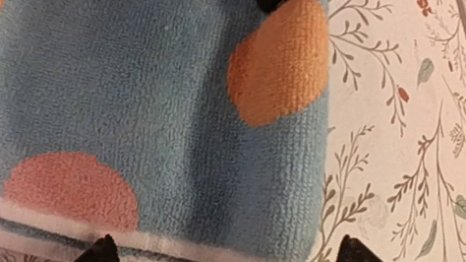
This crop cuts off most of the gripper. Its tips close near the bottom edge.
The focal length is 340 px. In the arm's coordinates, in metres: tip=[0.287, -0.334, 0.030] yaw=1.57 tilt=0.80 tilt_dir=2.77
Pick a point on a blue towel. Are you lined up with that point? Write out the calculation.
Blue towel: at (108, 87)
Where the gripper would land if lowered vertically: (228, 257)
Offset right in the image ≈ -0.038 m
Offset up in the image ≈ 0.054 m
Image right, in the arm's axes = (cos(yaw), sin(yaw)) = (cos(1.57), sin(1.57)) = (0.001, 1.000)
Image up, in the arm's axes = (-sin(yaw), cos(yaw)) = (-1.000, 0.001)
Move = offset right × image right + offset up × image up = -0.038 × (0.001, 1.000) + 0.054 × (-1.000, 0.001) = (-0.054, -0.038) m
Target = tip + move = (0.287, -0.334) + (-0.054, -0.038) = (0.233, -0.372) m
Distance to move = √((-0.054)² + (-0.038)²) = 0.066 m
Lined up (within 0.02 m)? 0.066 ≥ 0.02, so no
